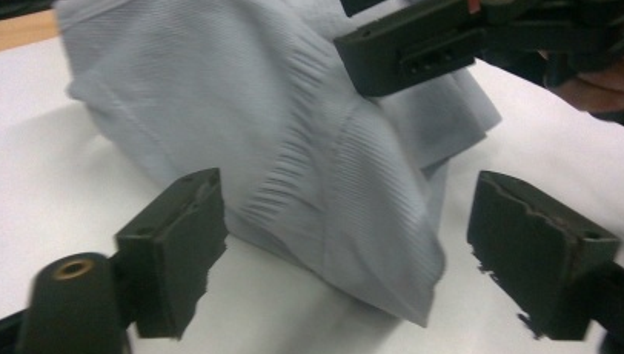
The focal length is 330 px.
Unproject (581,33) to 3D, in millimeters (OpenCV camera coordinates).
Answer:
(87, -46, 106)

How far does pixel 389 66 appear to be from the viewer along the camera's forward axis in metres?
0.121

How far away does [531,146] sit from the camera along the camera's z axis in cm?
30.8

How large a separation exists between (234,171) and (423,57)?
0.096 m

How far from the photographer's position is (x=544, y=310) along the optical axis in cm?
7.1

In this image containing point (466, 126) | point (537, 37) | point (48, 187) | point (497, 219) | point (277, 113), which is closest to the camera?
point (497, 219)

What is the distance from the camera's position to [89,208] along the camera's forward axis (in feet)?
0.654

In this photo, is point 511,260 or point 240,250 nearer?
point 511,260

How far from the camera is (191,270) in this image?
0.071 m

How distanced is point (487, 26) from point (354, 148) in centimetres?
6.2

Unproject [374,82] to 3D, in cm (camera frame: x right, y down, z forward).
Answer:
(2.3, -3.5, 12.5)

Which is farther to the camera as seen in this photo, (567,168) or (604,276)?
(567,168)

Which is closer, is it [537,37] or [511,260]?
[511,260]

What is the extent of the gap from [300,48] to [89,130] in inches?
7.36

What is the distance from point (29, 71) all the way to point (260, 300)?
0.882 ft

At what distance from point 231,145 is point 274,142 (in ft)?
0.074

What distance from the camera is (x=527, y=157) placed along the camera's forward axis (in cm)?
29.7

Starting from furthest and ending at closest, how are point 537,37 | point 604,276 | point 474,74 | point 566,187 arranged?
1. point 474,74
2. point 566,187
3. point 537,37
4. point 604,276

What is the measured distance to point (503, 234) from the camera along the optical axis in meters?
0.085

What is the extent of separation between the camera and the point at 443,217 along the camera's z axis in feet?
0.778

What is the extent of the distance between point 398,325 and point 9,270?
204 millimetres

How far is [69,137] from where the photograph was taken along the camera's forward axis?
0.764 feet

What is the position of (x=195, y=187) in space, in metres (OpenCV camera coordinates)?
(-0.028, 0.002, 0.080)
